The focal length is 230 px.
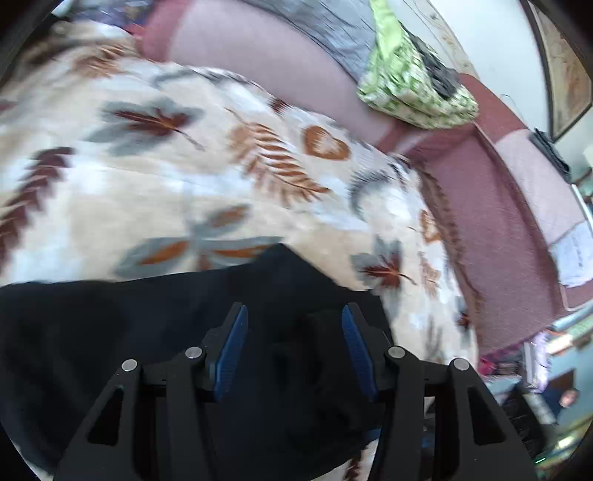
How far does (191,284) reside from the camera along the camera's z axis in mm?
145

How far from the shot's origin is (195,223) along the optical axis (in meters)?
0.191

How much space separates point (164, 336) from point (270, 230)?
0.152 metres

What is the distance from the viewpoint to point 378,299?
25.8 cm

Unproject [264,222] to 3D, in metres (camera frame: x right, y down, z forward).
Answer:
(-0.033, -0.027, 0.239)

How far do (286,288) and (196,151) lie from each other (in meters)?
0.180

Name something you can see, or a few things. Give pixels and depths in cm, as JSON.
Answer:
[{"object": "leaf-print blanket", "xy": [193, 178], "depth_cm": 20.8}]

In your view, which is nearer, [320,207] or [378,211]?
[320,207]

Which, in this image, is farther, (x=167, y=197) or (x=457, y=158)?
(x=457, y=158)

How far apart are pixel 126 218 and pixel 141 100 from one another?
191 mm

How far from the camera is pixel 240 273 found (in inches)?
6.92

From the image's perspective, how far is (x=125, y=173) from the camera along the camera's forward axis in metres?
0.163

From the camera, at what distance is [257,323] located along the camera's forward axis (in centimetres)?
16.7

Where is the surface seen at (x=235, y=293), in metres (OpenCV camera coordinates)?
(-0.044, 0.033, 0.161)

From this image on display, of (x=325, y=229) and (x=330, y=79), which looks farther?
(x=330, y=79)

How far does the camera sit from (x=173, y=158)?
202 mm

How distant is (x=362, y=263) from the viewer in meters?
0.306

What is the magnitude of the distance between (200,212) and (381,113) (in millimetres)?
560
